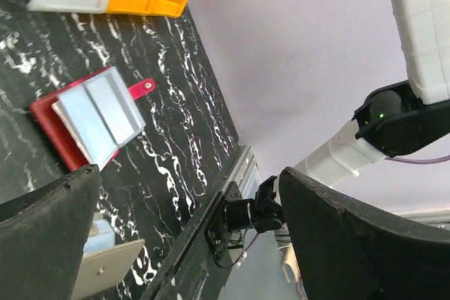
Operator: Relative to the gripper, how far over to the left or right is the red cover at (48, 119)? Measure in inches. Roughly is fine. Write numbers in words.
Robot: Six inches left.
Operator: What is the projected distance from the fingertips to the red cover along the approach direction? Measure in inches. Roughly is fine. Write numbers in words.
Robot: Five inches.
